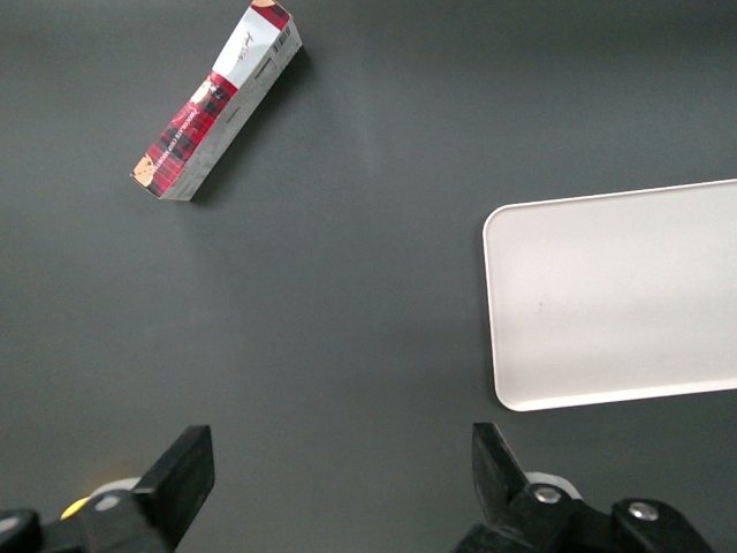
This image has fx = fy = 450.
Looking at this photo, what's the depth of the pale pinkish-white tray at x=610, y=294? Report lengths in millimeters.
559
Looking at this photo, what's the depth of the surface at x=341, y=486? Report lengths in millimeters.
598
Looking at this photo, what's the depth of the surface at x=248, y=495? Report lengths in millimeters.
602
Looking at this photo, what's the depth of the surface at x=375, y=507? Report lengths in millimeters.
600
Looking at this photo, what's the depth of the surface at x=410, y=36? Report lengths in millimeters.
527
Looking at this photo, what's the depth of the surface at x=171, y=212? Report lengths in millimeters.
558
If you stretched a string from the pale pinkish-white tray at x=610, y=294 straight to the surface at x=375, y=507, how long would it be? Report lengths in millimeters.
415
